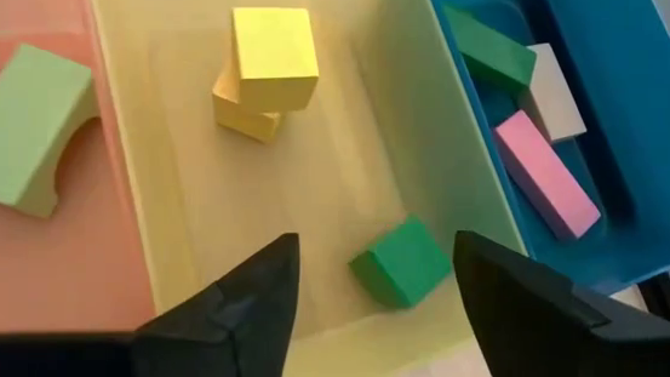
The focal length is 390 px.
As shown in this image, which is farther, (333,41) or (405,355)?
(333,41)

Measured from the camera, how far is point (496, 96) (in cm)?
23.8

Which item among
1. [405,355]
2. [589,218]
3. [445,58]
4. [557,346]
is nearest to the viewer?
[557,346]

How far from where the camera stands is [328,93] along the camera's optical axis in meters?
0.216

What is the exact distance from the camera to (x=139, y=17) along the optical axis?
200 mm

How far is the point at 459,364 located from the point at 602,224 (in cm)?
12.4

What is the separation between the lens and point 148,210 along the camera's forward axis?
12.0 cm

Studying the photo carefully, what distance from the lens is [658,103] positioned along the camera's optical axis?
0.668 ft

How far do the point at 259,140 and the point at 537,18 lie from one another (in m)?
0.201

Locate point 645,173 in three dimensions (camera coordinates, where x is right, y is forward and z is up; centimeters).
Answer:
(17.3, 21.6, 0.8)

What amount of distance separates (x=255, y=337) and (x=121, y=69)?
0.116 metres

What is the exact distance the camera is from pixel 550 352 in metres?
0.066

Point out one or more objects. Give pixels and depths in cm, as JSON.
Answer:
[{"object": "green cube", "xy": [401, 260], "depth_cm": 17.1}, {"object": "teal bin", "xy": [629, 130], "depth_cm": 21.9}, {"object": "yellow bin", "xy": [181, 239], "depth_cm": 17.7}, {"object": "orange bin", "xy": [23, 275], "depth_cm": 16.1}, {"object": "light green arch", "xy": [23, 123], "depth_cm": 14.7}]

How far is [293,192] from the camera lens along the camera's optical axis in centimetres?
19.8

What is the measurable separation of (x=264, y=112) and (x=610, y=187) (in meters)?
0.210

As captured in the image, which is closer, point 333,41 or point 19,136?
point 19,136

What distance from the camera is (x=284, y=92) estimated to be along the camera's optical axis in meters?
0.154

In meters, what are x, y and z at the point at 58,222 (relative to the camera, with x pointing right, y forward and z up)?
(-0.119, 0.169, -0.015)
